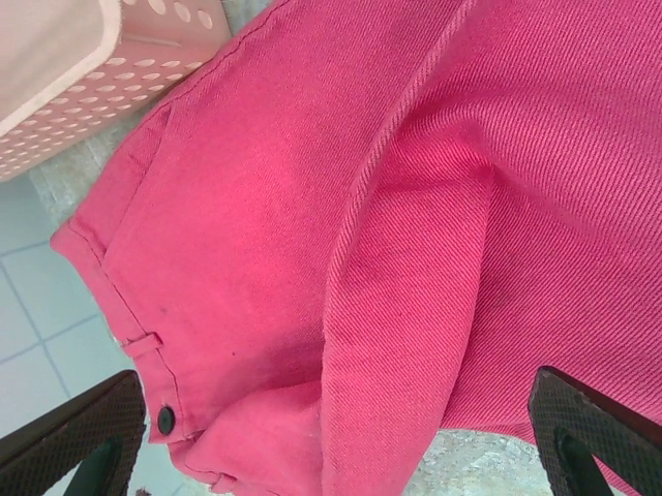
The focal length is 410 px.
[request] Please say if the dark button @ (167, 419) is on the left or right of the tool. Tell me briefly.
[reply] Compared with the jaws, the dark button @ (167, 419) is off to the left.
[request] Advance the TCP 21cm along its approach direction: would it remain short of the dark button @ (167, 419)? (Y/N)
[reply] N.
